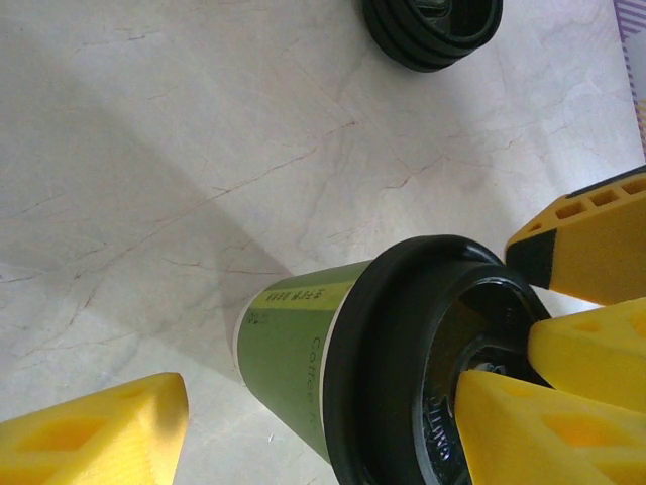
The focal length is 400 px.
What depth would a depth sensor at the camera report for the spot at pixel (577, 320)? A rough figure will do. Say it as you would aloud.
Ten centimetres.
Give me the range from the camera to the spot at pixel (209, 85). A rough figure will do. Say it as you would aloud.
Twenty centimetres.
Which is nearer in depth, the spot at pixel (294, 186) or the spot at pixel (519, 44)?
The spot at pixel (294, 186).
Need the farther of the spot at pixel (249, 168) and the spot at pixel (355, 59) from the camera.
The spot at pixel (355, 59).
